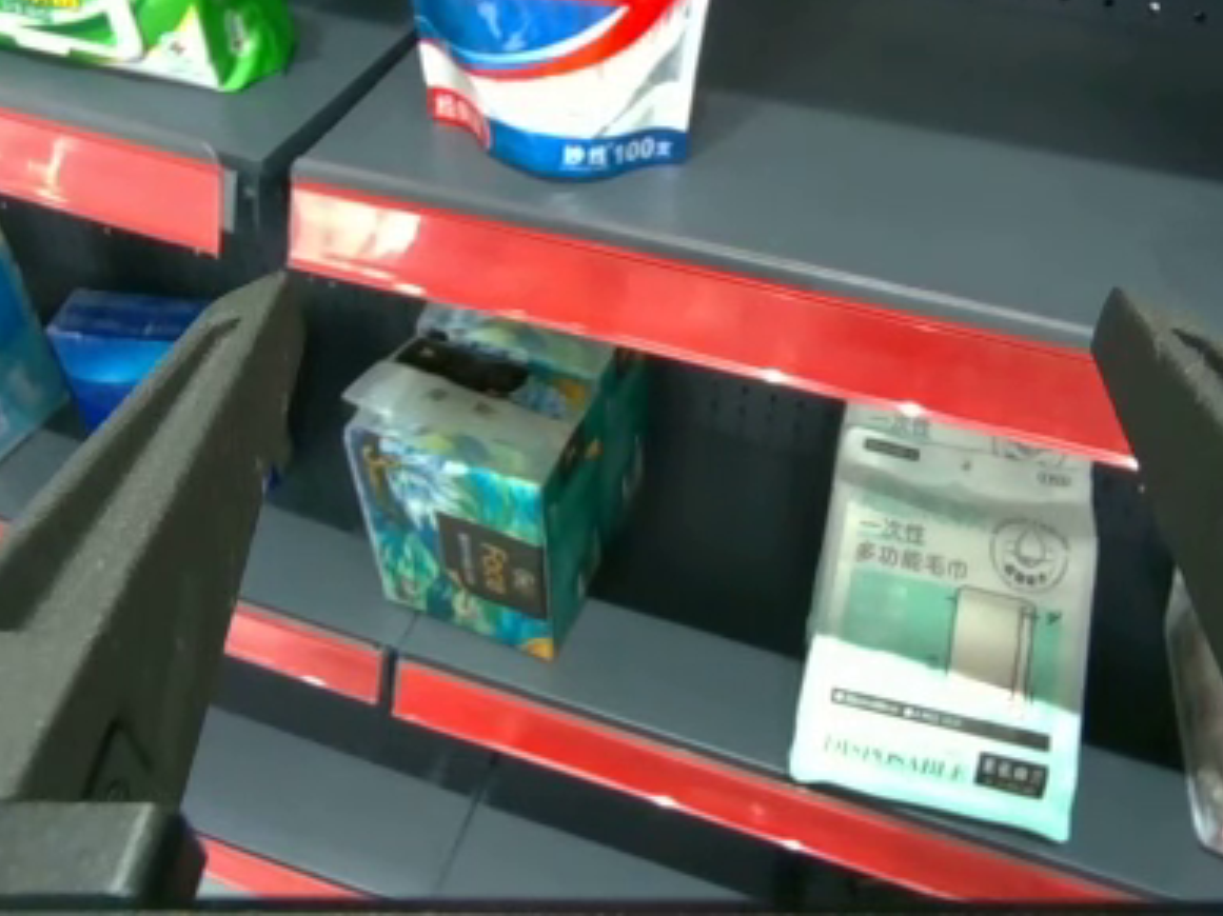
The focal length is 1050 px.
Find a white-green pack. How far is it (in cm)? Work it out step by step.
Pixel: (940, 699)
Endpoints: (817, 601), (1086, 642)
Apparent size = sqrt((1086 - 817)**2 + (642 - 601)**2) = 272 px
Real size ~ 16.6 cm
Depth = focal length * real size / apparent size = 1050 * 16.6 / 272 = 64.1 cm
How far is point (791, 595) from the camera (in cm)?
73.8
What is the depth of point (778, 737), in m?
0.658
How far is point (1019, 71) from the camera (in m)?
0.529
